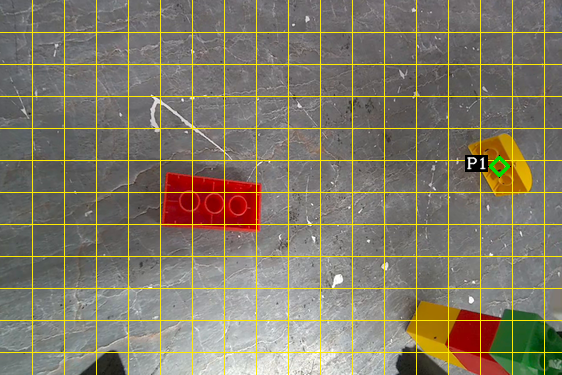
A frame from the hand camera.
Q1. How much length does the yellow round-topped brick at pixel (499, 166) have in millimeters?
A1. 65

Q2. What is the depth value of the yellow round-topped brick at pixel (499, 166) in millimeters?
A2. 306

